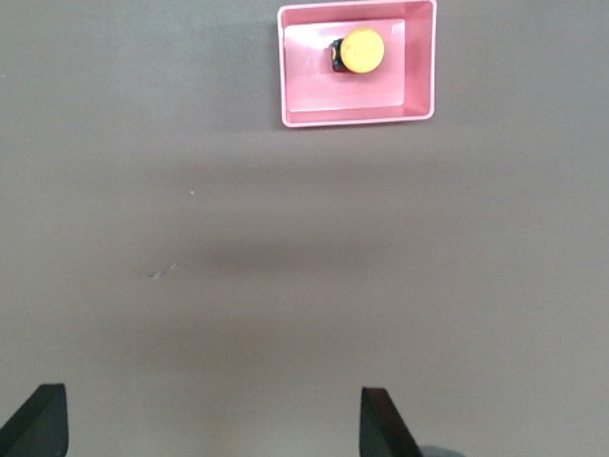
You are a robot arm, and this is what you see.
Photographed from the same distance, which would take up more pixels in the image, the yellow button near <361, 48> or the pink box near <321, 96>?

The pink box

If I'm setting the yellow button near <361, 48> down, will it need more room than the pink box near <321, 96>?

No

